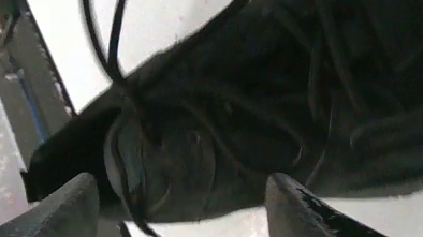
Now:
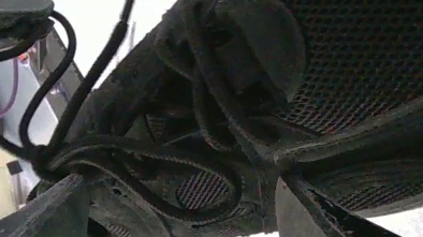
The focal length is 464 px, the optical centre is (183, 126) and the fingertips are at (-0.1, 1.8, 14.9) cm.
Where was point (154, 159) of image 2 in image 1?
[246, 112]
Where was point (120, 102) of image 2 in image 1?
[221, 57]
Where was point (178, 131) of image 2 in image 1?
[274, 92]
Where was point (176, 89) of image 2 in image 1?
[283, 55]
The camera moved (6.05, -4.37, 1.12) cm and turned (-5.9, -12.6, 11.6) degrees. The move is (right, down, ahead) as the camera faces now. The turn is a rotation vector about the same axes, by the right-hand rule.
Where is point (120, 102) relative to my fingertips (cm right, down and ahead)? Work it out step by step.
Same point in image 1: (221, 57)
Lens distortion: small
With the camera's turn undone = (221, 57) rotated by (5.9, 12.6, -11.6) degrees = (308, -14)
Shift in x = 308 - 120 = 188 px
Pixels from centre = 308 - 183 = 125 px
Depth = (focal length * move right - pixels from centre * move ahead) / shift = (464 * 6.05 - 125 * 1.12) / 188 = (2807.2 - 140) / 188 = 2667.2 / 188 = 14.2 cm
Right of the camera = (x - centre x) * depth / focal length = (120 - 183) * 14.2 / 464 = -1.9 cm
Down from the camera = (y - centre y) * depth / focal length = (102 - 126) * 14.2 / 464 = -0.7 cm
From the fingertips = (right, down, depth) - fingertips = (-1.9, -0.7, 14.2) - (-0.1, 1.8, 14.9) = (-1.8, -2.5, -0.7) cm
Is that point where the fingertips would close? no
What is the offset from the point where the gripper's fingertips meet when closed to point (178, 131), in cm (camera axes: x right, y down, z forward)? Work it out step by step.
Same point in image 1: (274, 92)
Lens distortion: small
With the camera's turn undone = (274, 92) rotated by (5.9, 12.6, -11.6) degrees = (374, 9)
Shift in x = 374 - 178 = 196 px
Pixels from centre = 374 - 183 = 191 px
Depth = (focal length * move right - pixels from centre * move ahead) / shift = (464 * 6.05 - 191 * 1.12) / 196 = (2807.2 - 213.92) / 196 = 2593.28 / 196 = 13.2 cm
Right of the camera = (x - centre x) * depth / focal length = (178 - 183) * 13.2 / 464 = -0.1 cm
Down from the camera = (y - centre y) * depth / focal length = (131 - 126) * 13.2 / 464 = 0.1 cm
From the fingertips = (right, down, depth) - fingertips = (-0.1, 0.1, 13.2) - (-0.1, 1.8, 14.9) = (0.0, -1.7, -1.7) cm
Is that point where the fingertips would close? no
